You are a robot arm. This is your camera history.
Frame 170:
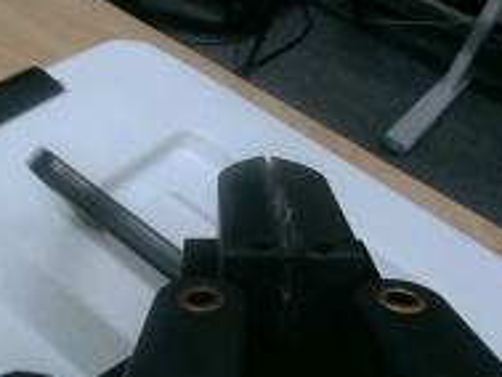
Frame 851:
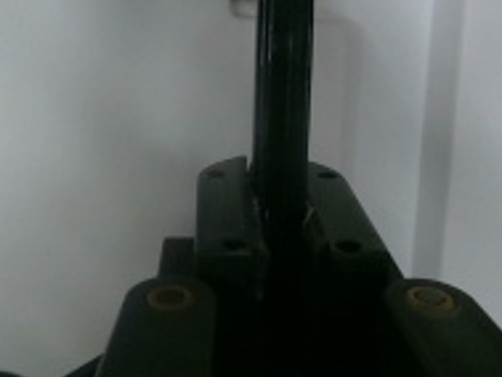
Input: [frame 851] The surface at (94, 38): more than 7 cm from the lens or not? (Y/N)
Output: Y
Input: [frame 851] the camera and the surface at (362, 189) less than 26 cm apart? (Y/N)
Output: Y
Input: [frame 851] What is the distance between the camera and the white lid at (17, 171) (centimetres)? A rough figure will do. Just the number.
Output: 14
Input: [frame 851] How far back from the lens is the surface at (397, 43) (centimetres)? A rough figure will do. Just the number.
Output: 17
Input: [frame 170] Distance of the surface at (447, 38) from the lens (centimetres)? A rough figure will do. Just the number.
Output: 196
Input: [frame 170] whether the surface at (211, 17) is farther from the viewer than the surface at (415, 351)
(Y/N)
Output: Y
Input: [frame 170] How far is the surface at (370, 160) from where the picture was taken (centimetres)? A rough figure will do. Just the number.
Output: 46
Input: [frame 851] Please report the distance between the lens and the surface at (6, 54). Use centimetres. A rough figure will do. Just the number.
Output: 13
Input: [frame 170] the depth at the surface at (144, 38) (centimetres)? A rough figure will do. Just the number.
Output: 50
